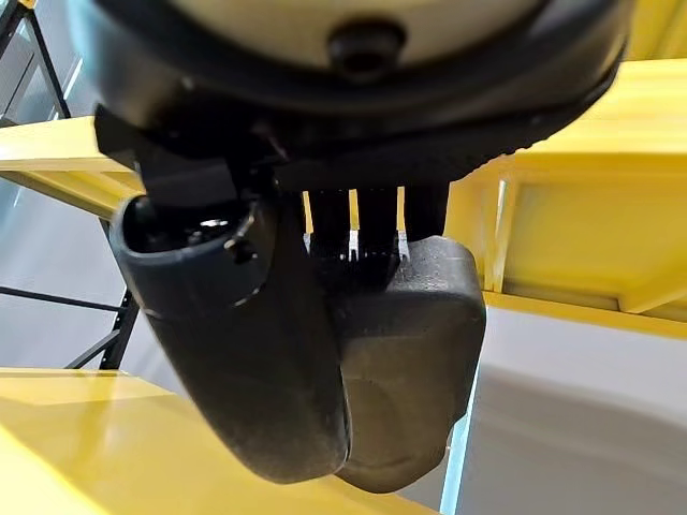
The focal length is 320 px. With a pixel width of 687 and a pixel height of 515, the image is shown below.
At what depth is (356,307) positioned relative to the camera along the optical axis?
0.085 meters

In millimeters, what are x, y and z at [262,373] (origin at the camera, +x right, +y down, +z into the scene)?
(-16, 22, 65)

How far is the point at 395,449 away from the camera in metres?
0.112

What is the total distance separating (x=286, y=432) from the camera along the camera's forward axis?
7.4 cm

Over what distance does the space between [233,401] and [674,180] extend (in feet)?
0.737

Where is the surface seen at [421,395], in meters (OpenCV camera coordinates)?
(0.024, 0.040, 0.101)

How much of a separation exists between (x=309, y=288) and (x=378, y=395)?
0.167 ft

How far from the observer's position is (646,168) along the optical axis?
157mm

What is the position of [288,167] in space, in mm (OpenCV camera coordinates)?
(-10, -18, 60)

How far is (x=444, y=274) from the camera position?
0.090 meters

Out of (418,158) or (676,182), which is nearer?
(418,158)

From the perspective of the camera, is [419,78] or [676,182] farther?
[676,182]

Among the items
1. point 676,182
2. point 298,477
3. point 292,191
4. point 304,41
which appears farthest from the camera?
point 676,182

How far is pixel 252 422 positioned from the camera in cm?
7.2

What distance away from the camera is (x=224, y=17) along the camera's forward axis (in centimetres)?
4.3

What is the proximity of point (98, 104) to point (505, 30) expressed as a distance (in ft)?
0.208

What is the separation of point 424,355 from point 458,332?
0.038ft

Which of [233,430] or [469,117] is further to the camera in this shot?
[233,430]

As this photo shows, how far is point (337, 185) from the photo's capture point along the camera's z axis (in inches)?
2.50

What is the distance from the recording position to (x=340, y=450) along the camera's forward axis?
0.278 ft

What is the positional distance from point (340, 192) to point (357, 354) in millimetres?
49

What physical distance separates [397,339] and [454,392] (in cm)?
3.3

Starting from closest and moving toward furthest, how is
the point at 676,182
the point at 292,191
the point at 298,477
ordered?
1. the point at 292,191
2. the point at 298,477
3. the point at 676,182
